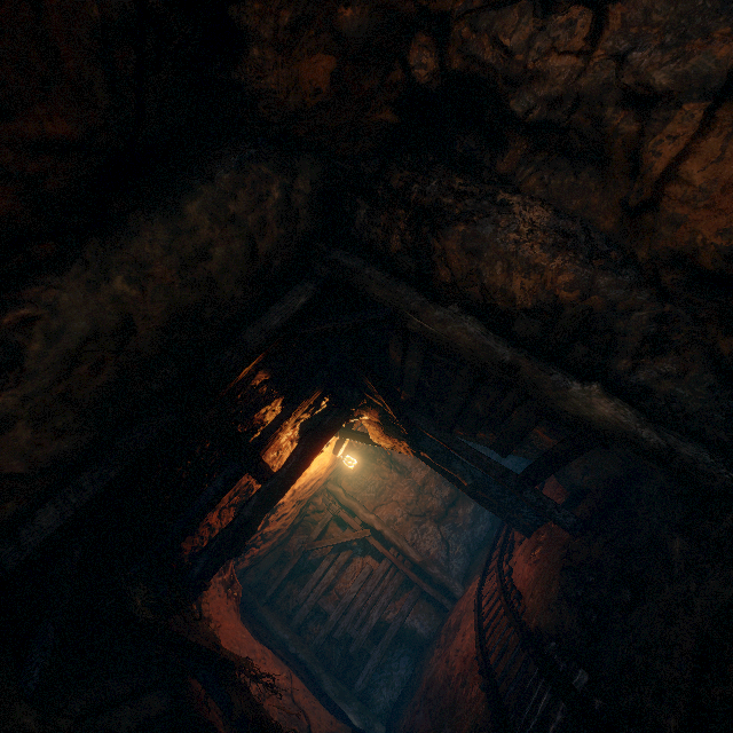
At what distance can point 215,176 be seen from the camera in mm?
3420

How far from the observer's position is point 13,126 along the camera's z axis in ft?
7.06

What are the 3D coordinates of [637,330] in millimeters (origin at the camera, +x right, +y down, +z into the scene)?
(2248, -299, 3041)

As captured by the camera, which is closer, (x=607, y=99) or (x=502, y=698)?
(x=607, y=99)

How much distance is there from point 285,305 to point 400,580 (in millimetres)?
8769

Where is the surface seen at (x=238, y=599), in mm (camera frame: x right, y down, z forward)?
(-2605, 4755, 7477)

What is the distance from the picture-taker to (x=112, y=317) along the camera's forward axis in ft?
9.91

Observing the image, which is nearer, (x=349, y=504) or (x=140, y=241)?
(x=140, y=241)

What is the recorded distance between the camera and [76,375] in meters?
2.92

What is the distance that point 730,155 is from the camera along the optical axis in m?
2.29

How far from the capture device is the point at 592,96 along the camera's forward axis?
9.07 ft

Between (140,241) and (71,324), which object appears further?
(140,241)

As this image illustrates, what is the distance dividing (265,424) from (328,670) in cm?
726

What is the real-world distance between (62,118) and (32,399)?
6.43 ft

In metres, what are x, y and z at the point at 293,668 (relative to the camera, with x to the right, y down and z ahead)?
(-1.70, 7.07, 8.59)

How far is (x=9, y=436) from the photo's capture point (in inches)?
108

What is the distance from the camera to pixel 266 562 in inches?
396

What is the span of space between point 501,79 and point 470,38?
0.39 metres

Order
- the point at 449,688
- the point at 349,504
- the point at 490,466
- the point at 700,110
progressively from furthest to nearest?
the point at 349,504 > the point at 449,688 > the point at 490,466 > the point at 700,110

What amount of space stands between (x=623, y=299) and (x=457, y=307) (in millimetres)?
1333

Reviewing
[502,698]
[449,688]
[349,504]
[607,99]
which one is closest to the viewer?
[607,99]

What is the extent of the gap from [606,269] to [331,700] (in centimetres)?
1076

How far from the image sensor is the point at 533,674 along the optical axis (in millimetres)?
3779
